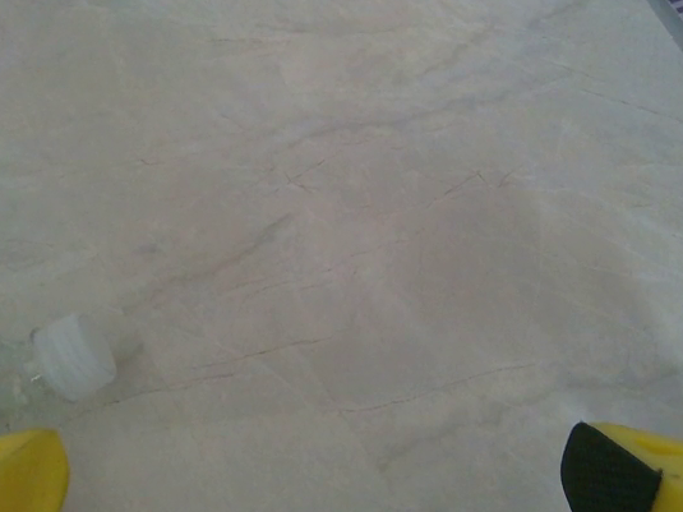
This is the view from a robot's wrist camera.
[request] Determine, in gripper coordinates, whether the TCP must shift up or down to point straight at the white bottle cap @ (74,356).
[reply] down
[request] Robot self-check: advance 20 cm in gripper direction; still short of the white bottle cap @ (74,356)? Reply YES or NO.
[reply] NO
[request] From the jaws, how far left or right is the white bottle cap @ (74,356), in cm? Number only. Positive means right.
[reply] -8.9
